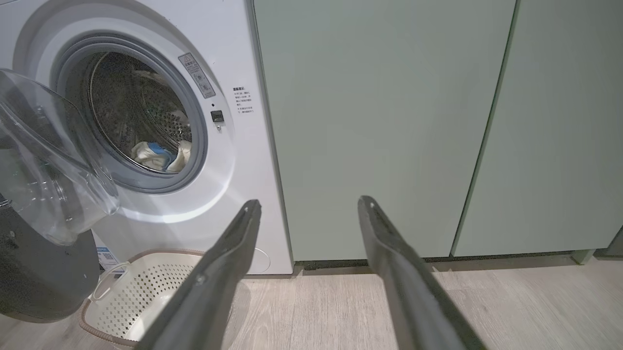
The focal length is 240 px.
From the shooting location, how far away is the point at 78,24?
1.275 feet

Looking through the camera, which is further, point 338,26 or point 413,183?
point 413,183

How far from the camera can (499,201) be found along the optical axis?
0.527m

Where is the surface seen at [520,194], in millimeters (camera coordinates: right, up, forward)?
(470, -45, 516)

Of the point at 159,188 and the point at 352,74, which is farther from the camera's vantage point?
the point at 159,188

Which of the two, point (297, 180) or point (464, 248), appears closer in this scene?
point (297, 180)

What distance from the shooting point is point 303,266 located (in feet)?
2.302

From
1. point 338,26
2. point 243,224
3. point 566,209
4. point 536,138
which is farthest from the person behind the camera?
point 566,209

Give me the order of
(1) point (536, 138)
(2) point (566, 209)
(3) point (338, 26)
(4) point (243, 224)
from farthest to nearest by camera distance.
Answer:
(2) point (566, 209) > (1) point (536, 138) > (3) point (338, 26) > (4) point (243, 224)

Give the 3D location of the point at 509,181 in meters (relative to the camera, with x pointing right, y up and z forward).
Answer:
(0.430, -0.014, 0.501)

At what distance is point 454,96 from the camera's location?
0.423 m

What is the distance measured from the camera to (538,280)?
2.025 ft

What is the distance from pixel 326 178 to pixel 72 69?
0.543 m

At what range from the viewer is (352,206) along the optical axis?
0.543 metres

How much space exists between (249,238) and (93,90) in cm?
66.9

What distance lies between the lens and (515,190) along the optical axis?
0.512 meters

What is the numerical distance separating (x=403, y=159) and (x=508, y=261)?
0.528 metres

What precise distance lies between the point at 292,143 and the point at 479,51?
1.180 feet

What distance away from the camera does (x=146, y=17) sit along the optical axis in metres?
0.381

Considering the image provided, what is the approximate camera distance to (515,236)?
0.572m

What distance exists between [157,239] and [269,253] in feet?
0.973

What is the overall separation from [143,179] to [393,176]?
23.25 inches

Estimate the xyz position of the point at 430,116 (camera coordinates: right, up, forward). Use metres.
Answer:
(0.225, 0.108, 0.440)
